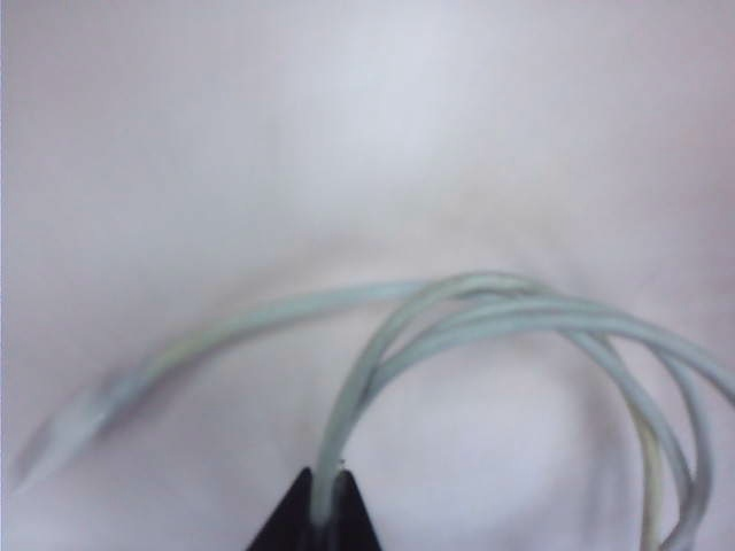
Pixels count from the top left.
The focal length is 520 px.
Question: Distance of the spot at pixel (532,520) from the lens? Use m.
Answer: Roughly 0.126 m.

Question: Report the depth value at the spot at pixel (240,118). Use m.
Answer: 0.105 m or so.

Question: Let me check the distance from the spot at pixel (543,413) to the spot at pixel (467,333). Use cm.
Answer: ~2.8 cm

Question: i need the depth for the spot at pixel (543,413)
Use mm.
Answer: Depth: 121 mm.

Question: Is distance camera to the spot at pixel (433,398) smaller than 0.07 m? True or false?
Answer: False.

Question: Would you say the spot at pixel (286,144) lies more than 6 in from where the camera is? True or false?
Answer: False.

